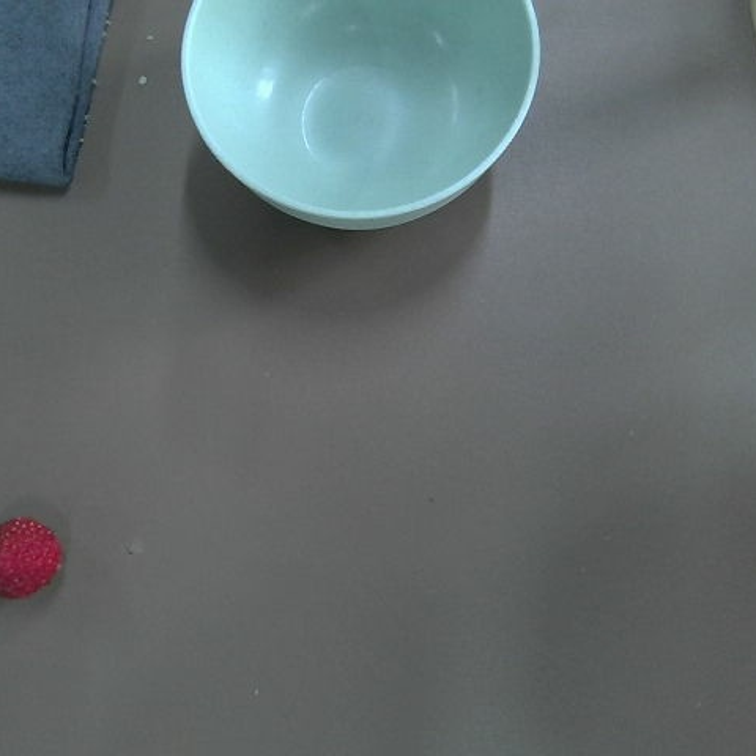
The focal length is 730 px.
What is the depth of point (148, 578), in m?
0.301
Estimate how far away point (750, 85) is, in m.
0.322
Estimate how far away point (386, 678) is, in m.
0.291
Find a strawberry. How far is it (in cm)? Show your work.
Position in the image: (21, 550)
Endpoints: (2, 523), (35, 591)
Size in the image = √((35 − 2)² + (591 − 523)²) = 76 px
True size ≈ 2.9 cm
Depth = focal length × true size / size in the image = 730 × 2.9 / 76 = 27.9 cm
